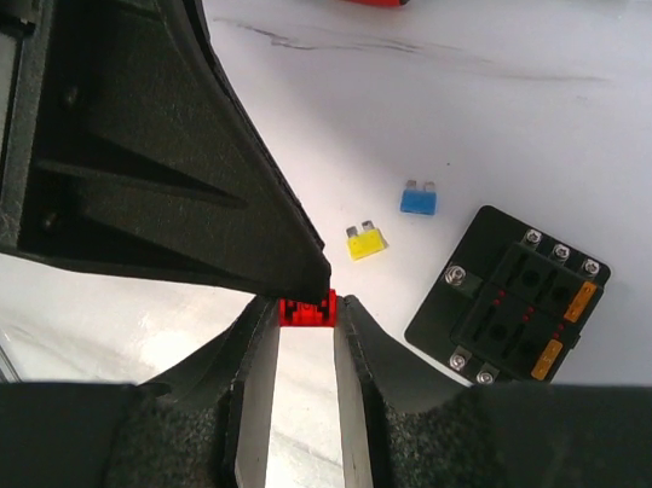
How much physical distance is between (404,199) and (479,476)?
0.239 meters

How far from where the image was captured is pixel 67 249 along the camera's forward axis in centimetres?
11.0

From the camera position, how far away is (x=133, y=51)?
0.347 feet

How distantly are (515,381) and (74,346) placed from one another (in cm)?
26.2

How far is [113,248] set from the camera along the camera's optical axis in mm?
115

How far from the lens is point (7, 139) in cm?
9.8

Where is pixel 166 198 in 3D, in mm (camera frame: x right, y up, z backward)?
(-40, 11, -118)

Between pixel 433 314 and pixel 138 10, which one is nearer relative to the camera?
pixel 138 10

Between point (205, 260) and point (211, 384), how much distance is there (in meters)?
0.052

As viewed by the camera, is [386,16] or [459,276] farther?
[386,16]

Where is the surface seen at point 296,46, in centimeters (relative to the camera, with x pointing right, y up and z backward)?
(-1.9, 12.6, -30.3)

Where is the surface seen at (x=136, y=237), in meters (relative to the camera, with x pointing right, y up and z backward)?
(-0.048, 0.002, -0.119)

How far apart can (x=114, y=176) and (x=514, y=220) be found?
204mm

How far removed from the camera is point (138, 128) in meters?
0.112

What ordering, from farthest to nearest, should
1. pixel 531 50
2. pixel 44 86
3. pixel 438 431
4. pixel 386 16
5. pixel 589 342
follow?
pixel 386 16 → pixel 531 50 → pixel 589 342 → pixel 44 86 → pixel 438 431

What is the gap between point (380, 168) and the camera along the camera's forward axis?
275mm

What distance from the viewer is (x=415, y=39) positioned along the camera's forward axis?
286mm

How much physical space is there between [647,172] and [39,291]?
37.0 centimetres

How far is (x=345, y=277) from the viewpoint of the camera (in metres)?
0.267

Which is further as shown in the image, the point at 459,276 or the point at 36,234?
the point at 459,276

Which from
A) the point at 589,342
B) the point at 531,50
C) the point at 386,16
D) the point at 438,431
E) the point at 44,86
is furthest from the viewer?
the point at 386,16

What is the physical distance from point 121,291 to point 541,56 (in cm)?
28.6

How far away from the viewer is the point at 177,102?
0.364 ft
